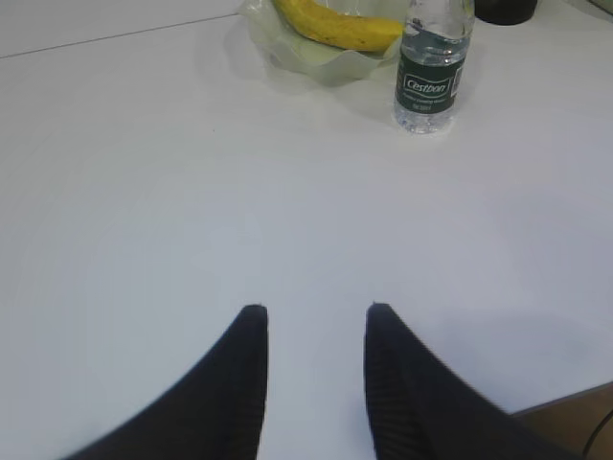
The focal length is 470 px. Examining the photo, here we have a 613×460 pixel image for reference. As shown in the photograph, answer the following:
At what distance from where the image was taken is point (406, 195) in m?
0.432

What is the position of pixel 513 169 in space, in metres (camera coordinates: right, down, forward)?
(0.194, -0.042, 0.444)

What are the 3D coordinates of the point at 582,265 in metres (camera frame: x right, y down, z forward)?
(0.217, 0.041, 0.375)

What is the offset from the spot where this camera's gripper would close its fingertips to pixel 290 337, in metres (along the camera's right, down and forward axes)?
(-0.015, 0.061, 0.233)

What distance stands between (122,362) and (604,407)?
0.331 m

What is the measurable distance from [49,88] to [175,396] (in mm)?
599

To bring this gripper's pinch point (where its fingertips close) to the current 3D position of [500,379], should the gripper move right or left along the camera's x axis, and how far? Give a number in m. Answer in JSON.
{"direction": "right", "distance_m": 0.130}

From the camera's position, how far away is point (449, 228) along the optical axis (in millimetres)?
405

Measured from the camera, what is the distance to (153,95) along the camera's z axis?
551mm

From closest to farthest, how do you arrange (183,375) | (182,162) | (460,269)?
(183,375)
(460,269)
(182,162)

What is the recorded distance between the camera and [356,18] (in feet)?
1.847

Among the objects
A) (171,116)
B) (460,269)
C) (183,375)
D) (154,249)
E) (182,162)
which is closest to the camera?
(183,375)

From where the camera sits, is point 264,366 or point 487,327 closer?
point 264,366

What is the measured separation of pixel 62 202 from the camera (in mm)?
454

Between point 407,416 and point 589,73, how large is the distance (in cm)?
57.5

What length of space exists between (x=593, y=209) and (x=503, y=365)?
0.174 metres

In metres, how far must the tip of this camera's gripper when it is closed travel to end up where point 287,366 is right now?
0.233

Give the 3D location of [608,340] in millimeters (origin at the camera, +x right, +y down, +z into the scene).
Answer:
(213, 89, 336)

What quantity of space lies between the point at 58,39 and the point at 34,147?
21.5 centimetres

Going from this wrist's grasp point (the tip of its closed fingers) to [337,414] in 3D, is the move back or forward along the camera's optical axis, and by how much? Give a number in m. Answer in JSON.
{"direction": "forward", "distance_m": 0.197}

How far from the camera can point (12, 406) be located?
0.335 m

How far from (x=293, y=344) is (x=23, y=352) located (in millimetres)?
205

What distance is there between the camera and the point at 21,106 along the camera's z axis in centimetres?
55.2

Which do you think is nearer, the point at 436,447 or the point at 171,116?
the point at 436,447

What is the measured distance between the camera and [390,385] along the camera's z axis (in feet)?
0.297

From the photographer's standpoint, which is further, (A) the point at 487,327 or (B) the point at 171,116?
(B) the point at 171,116

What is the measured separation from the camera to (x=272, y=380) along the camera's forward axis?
33.4 cm
